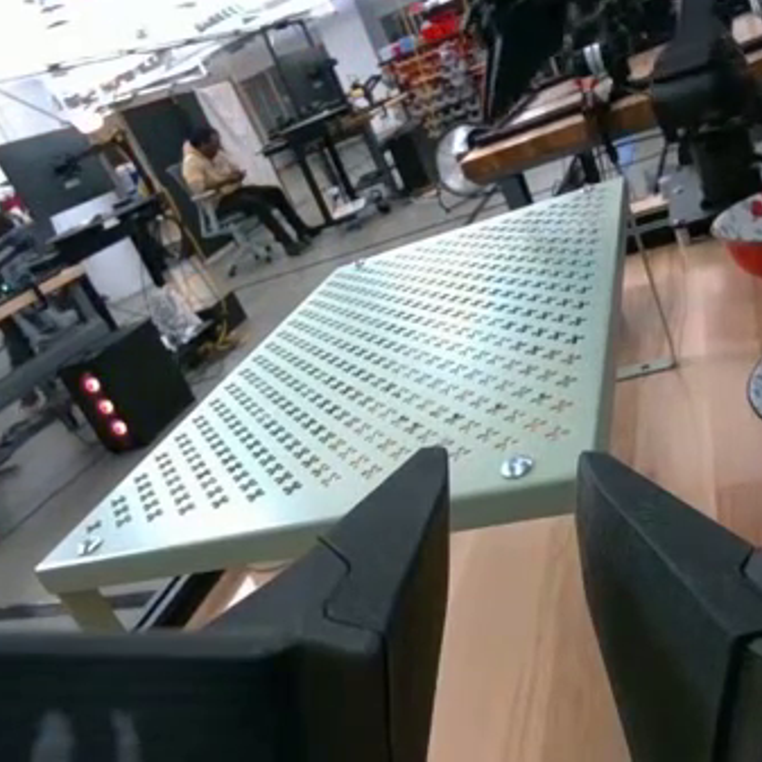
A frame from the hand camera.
From where the picture was taken, the stand seen at x=387, y=378 is about 0.317 metres away.
The lateral offset of the stand seen at x=387, y=378 from the gripper fingertips is 0.042 metres left.
